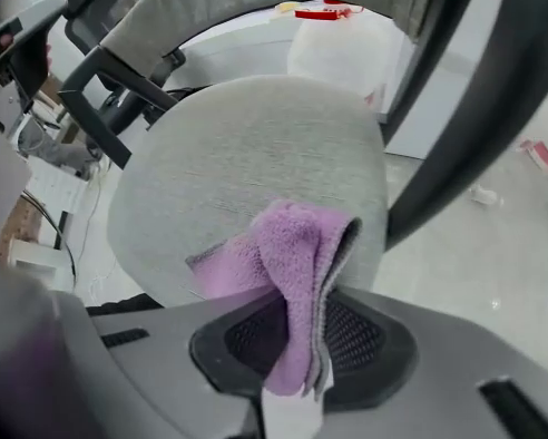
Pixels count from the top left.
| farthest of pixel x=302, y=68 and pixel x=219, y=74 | pixel x=219, y=74 |
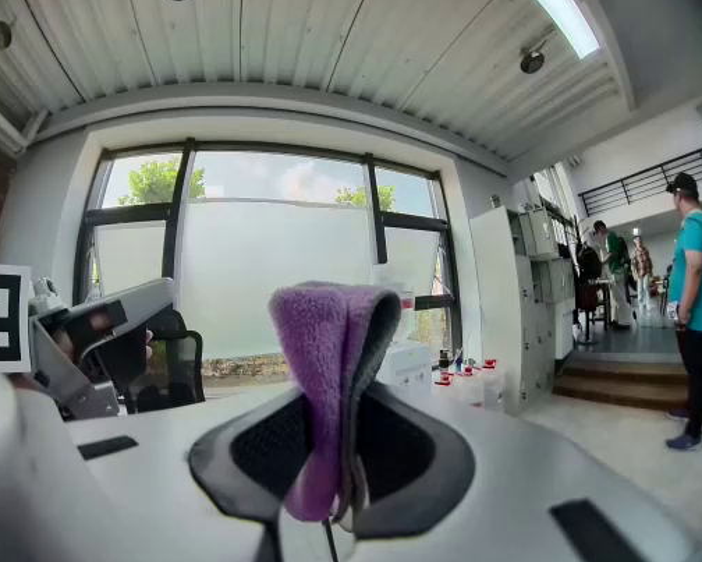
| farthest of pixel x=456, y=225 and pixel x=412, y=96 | pixel x=456, y=225 |
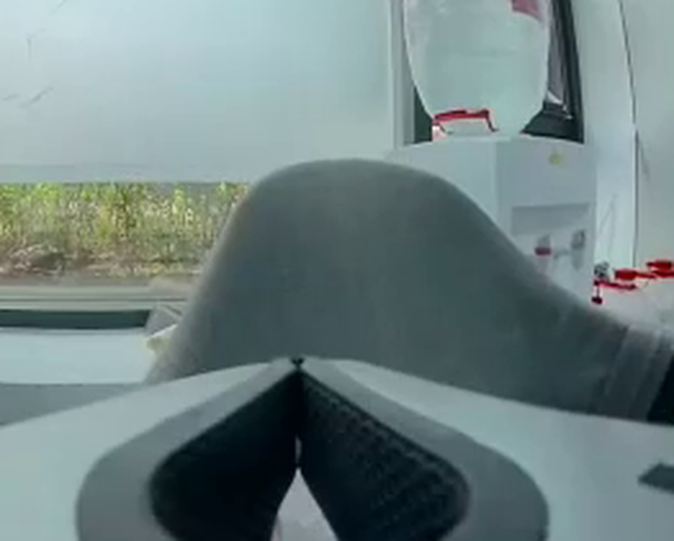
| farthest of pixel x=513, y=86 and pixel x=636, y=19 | pixel x=636, y=19 |
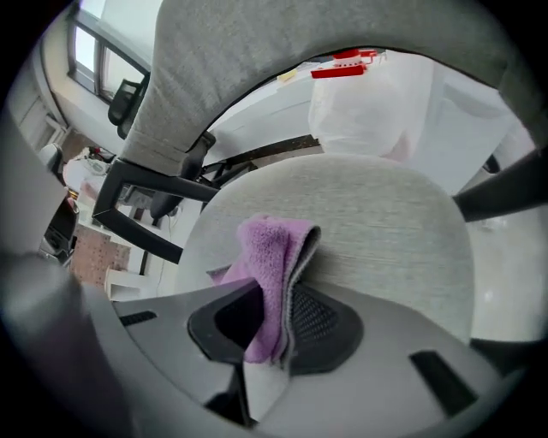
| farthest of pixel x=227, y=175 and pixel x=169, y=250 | pixel x=227, y=175 |
